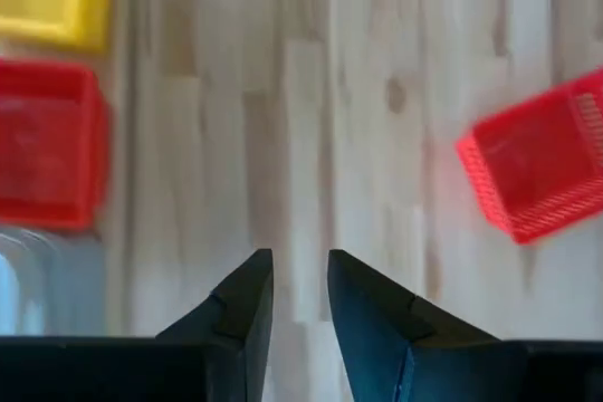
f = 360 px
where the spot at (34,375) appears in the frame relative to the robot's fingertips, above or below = below
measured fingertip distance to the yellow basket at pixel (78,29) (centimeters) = 32.2
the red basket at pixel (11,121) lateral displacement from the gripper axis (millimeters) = 259 left
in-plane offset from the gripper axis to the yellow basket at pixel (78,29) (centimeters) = 18.2 left and 9.2 up
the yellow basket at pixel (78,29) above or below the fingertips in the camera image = above
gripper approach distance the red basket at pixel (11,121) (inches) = 9.7
